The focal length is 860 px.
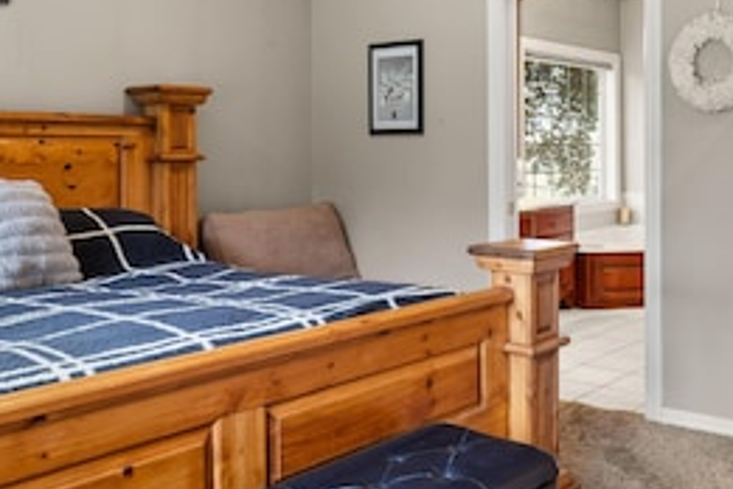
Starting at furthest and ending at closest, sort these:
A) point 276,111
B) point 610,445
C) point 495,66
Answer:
1. point 276,111
2. point 495,66
3. point 610,445

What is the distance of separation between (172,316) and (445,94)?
220 centimetres

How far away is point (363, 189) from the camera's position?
470 centimetres

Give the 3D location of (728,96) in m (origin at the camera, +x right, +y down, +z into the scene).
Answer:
(1.39, -0.56, 3.09)

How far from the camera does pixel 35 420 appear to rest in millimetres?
1773

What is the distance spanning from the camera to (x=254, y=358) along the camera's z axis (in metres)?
2.05

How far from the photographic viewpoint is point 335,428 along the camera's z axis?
7.44ft

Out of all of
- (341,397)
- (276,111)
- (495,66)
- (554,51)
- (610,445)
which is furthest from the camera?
(554,51)

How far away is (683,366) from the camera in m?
3.43

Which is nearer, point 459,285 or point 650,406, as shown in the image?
point 650,406

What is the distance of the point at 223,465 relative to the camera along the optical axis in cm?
206

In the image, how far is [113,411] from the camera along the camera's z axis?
1876mm

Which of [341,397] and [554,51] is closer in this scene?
[341,397]

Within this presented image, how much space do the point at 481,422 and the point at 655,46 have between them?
1708mm

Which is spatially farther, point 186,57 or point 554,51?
point 554,51

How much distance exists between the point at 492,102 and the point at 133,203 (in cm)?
165

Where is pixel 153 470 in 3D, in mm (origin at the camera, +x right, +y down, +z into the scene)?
(-406, 445, 1964)

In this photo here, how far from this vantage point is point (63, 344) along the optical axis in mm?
2160

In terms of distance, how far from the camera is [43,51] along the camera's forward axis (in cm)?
390

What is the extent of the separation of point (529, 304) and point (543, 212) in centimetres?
342

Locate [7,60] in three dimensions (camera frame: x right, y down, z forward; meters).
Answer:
(-1.40, -0.76, 3.81)

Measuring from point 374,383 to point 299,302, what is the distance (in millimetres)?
356

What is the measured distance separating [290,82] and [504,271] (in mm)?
2457
